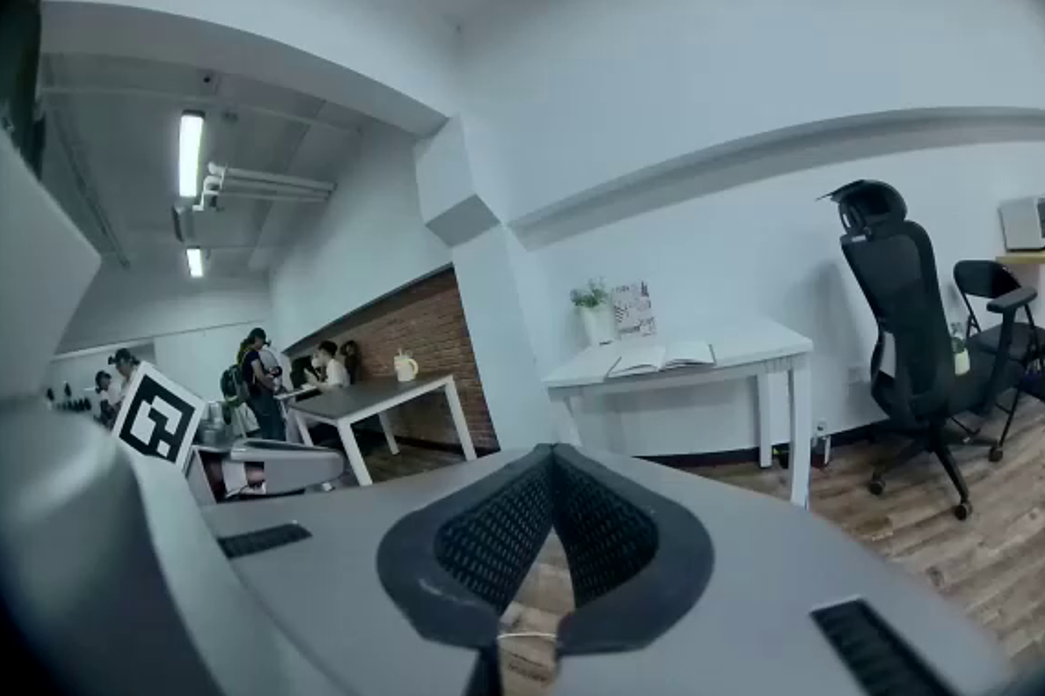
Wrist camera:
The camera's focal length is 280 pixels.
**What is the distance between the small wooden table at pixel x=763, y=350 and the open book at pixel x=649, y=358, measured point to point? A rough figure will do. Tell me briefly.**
Best guess: 31 centimetres.

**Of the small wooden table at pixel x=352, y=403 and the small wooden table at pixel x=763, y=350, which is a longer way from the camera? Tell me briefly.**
It would be the small wooden table at pixel x=352, y=403.

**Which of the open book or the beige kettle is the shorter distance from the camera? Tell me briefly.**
I'd say the open book.

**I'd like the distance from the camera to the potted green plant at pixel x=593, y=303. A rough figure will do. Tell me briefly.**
That's 131 centimetres.

